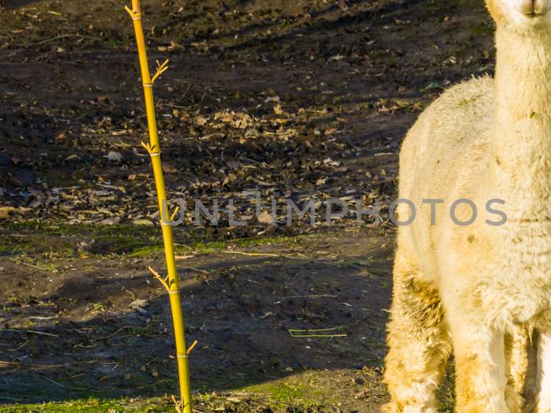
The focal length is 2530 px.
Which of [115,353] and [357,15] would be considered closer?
[115,353]

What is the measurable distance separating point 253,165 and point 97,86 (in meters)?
4.58

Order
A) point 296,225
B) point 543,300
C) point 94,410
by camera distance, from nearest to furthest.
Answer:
point 543,300 → point 94,410 → point 296,225

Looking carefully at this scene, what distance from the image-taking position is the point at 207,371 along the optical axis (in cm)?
1412

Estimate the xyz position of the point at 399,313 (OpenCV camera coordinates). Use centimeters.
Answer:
(56, 48, 1140)

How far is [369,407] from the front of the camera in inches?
531

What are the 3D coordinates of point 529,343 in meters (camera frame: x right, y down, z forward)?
(0.99, 0.54, 9.85)

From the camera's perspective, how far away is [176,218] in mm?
20288

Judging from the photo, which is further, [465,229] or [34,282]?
[34,282]

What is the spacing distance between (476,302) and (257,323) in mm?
5908

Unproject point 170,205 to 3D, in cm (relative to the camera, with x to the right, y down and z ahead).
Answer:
(-86, -1, 2079)

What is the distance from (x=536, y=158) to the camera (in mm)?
9216

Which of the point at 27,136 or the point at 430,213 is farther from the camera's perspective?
the point at 27,136

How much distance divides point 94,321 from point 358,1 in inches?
772

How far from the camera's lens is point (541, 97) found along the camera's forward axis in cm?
917

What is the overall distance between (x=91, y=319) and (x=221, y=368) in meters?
1.30

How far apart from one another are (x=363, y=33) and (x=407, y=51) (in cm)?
128

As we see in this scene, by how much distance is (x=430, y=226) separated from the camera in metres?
10.9

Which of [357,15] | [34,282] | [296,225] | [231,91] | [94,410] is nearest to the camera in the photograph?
[94,410]

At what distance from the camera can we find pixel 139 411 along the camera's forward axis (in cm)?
1300

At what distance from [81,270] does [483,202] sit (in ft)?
24.4

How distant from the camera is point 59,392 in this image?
1332 centimetres

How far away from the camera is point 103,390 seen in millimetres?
13523
